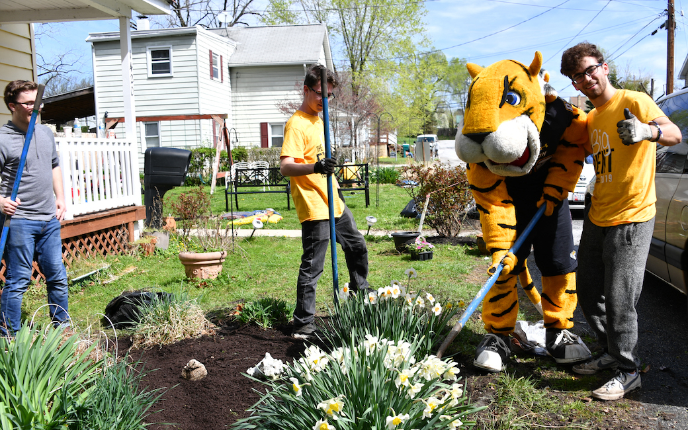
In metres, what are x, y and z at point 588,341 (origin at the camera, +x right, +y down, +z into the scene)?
(1.89, 0.98, 3.87)

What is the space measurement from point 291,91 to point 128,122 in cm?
1465

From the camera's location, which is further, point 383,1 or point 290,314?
point 383,1

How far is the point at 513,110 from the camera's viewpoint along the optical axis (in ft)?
9.68

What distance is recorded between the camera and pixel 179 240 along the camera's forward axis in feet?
26.0

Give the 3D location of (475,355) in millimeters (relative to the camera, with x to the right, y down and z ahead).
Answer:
(874, 931, 3309)

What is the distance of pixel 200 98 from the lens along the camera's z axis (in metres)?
19.6

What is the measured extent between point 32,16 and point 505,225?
7316 millimetres

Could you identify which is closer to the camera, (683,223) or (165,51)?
(683,223)

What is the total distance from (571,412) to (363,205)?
33.3 ft

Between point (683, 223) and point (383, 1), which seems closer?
point (683, 223)

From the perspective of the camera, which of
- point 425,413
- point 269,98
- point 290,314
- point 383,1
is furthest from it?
point 383,1

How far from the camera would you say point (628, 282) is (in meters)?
2.87

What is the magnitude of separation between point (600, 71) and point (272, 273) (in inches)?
177

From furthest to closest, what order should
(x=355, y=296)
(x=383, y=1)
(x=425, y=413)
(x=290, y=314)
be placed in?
1. (x=383, y=1)
2. (x=290, y=314)
3. (x=355, y=296)
4. (x=425, y=413)

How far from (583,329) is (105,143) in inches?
267

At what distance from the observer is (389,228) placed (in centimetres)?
952

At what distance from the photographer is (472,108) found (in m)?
2.99

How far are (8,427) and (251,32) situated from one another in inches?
948

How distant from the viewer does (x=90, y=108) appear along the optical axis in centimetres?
1833

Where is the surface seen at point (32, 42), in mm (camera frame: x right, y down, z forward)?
(-4816, -2677, 7730)

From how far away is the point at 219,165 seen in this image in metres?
20.0

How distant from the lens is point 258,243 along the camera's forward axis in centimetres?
821
